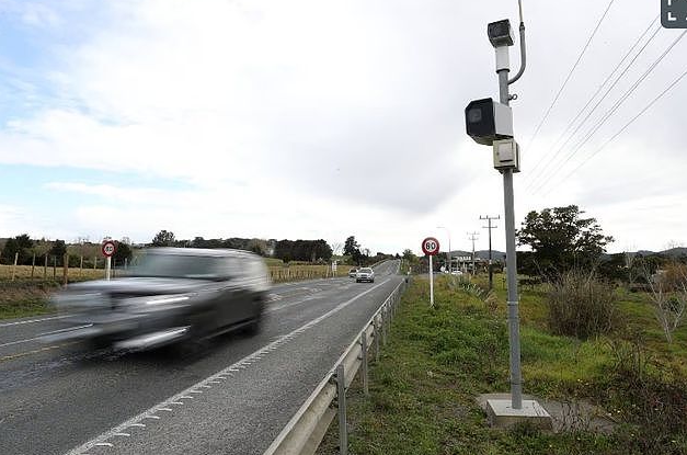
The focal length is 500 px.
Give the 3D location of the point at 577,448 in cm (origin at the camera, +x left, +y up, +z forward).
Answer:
(-221, -209, 477)

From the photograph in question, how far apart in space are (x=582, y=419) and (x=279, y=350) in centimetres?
580

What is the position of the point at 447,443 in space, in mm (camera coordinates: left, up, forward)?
(-1043, -2164, 5060)

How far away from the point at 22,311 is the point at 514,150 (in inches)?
703

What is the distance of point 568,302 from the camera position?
53.8 ft

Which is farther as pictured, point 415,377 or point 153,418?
point 415,377

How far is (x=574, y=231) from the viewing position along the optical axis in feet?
188

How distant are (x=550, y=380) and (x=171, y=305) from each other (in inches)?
241

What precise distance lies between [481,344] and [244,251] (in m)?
5.79

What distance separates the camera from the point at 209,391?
6.69 meters

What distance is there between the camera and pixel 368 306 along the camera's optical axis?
66.4 feet

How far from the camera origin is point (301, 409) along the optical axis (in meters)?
3.37

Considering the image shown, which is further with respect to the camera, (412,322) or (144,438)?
(412,322)

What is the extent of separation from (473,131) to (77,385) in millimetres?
6145

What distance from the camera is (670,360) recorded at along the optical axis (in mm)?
15716

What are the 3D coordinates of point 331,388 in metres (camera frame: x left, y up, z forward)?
(0.10, -1.40, 4.38)

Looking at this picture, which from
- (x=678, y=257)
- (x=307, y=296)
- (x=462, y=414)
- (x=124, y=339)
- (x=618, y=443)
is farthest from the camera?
(x=678, y=257)

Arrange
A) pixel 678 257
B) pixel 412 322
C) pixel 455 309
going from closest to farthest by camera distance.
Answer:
pixel 412 322
pixel 455 309
pixel 678 257

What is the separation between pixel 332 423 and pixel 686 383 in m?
5.55

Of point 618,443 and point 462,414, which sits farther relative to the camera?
point 462,414

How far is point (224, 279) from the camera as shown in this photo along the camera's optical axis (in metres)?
10.1

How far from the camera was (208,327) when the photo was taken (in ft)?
30.5

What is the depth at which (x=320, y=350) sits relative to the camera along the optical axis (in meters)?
10.1
